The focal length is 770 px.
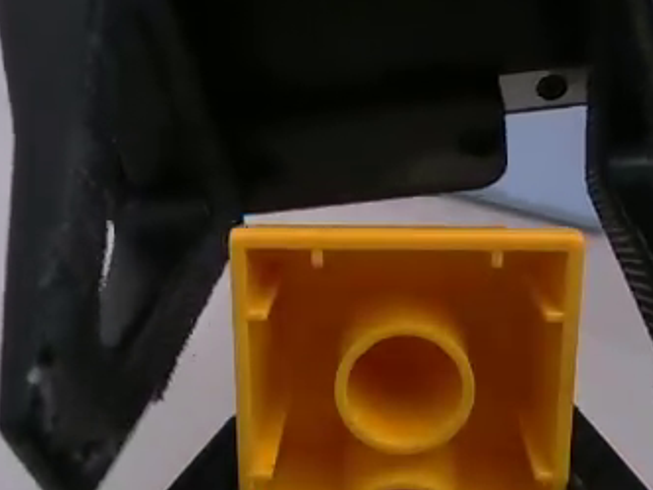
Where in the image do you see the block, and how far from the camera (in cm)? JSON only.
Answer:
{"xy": [404, 431], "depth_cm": 7.6}

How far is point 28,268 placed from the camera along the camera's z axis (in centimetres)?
7.8

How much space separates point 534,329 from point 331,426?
0.024m

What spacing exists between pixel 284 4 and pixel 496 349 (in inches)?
2.85

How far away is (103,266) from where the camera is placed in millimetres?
86

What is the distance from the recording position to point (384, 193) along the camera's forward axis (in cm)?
14.6

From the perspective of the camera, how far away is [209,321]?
0.389m

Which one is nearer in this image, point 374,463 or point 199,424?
point 374,463

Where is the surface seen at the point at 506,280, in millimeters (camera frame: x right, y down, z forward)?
(18, 3, 75)

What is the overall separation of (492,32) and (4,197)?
367 millimetres

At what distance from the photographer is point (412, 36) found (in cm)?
12.9

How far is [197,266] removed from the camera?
4.61 inches

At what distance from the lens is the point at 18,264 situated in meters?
0.078

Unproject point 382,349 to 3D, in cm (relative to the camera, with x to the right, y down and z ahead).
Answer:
(0.6, 1.1, 8.1)

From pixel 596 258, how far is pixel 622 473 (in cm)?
43.0

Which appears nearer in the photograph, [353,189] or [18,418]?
[18,418]

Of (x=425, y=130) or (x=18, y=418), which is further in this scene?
(x=425, y=130)

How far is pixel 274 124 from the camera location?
0.458ft
